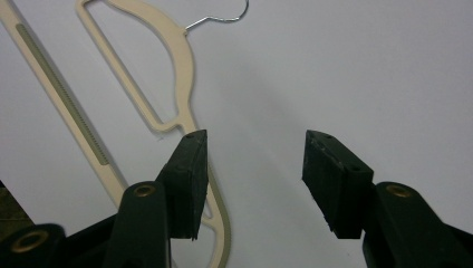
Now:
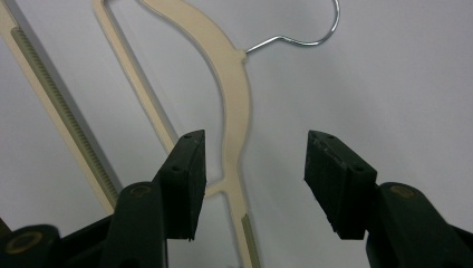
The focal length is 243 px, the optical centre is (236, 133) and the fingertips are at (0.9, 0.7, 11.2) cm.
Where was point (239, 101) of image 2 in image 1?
[184, 60]
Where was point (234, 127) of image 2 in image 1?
[183, 76]
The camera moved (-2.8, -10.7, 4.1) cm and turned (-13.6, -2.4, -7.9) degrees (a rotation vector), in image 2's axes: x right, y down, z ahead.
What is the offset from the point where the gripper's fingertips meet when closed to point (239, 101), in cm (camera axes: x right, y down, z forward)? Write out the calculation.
Match in image 1: (184, 60)
Lens distortion: small
With the camera's turn undone = (184, 60) rotated by (13.6, 2.4, 7.9) degrees = (205, -15)
Disparity in y = -15 - 101 = -116 px
Pixels from centre = -15 - 133 = -148 px
Depth = (focal length * move down - pixels from centre * move ahead) / disparity = (243 * (-10.7) - (-148) * 4.1) / (-116) = (-2600.1 - (-606.8)) / (-116) = -1993.3 / (-116) = 17.2 cm
Right of the camera = (x - centre x) * depth / focal length = (239 - 236) * 17.2 / 243 = 0.2 cm
Down from the camera = (y - centre y) * depth / focal length = (101 - 133) * 17.2 / 243 = -2.3 cm
From the fingertips = (right, down, depth) - fingertips = (0.2, -2.3, 17.2) - (0.9, 0.7, 11.2) = (-0.7, -3.0, 6.0) cm
Between the fingers? no
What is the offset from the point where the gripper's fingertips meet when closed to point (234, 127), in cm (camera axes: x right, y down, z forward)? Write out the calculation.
Match in image 1: (183, 76)
Lens distortion: small
With the camera's turn undone = (183, 76) rotated by (13.6, 2.4, 7.9) degrees = (202, 4)
Disparity in y = 4 - 127 = -123 px
Pixels from centre = 4 - 133 = -129 px
Depth = (focal length * move down - pixels from centre * move ahead) / disparity = (243 * (-10.7) - (-129) * 4.1) / (-123) = (-2600.1 - (-528.9)) / (-123) = -2071.2 / (-123) = 16.8 cm
Right of the camera = (x - centre x) * depth / focal length = (234 - 236) * 16.8 / 243 = -0.1 cm
Down from the camera = (y - centre y) * depth / focal length = (127 - 133) * 16.8 / 243 = -0.4 cm
From the fingertips = (right, down, depth) - fingertips = (-0.1, -0.4, 16.8) - (0.9, 0.7, 11.2) = (-1.0, -1.1, 5.6) cm
Between the fingers? no
